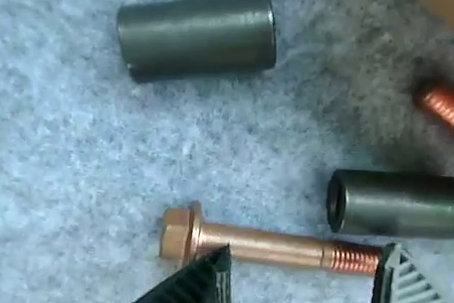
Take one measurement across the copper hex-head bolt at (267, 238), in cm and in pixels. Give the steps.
Physical span: about 5.2 cm
Endpoints: (163, 232), (347, 243)
Apparent span = sqrt((347 - 163)^2 + (243 - 232)^2) = 184 px
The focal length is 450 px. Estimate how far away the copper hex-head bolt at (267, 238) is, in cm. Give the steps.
Depth = focal length * physical span / apparent span = 450 * 5.2 / 184 = 12.7 cm
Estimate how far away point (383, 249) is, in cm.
12.3
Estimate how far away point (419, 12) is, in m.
0.112
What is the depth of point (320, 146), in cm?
12.3
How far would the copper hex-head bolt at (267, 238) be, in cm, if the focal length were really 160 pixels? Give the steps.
Depth = focal length * physical span / apparent span = 160 * 5.2 / 184 = 4.5 cm
